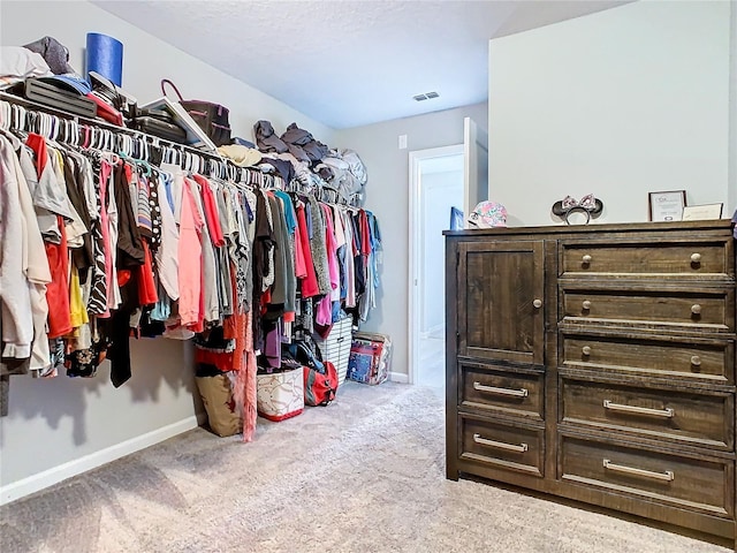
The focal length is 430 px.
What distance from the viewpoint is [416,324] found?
3912mm

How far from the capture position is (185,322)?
6.32 feet

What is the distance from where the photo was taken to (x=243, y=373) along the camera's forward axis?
258 cm

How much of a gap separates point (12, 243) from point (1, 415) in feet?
2.73

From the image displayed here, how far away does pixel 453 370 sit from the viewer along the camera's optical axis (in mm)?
2115

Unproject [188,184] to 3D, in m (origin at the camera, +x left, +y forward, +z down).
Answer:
(0.86, 2.04, -0.44)

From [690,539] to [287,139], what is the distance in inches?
126

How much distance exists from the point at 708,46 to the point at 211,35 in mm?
2586

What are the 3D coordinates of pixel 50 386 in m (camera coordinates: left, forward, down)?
(1.53, 2.06, 0.53)

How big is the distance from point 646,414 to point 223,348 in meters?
2.11

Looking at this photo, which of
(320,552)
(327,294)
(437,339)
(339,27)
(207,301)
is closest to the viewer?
(320,552)

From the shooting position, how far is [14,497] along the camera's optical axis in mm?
1935

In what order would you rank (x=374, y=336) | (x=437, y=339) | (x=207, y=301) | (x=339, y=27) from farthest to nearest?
(x=437, y=339) > (x=374, y=336) > (x=339, y=27) > (x=207, y=301)

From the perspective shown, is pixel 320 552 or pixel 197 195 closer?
pixel 320 552

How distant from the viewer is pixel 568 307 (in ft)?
6.19

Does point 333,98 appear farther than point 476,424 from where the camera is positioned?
Yes

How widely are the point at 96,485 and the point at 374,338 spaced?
2.38m

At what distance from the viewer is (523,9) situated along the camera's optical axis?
88.3 inches

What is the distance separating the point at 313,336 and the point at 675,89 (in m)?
2.77

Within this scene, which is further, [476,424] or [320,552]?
[476,424]

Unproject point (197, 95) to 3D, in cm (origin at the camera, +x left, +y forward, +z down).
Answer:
(112, 281, -119)

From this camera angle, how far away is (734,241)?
160cm

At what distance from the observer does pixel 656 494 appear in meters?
1.72
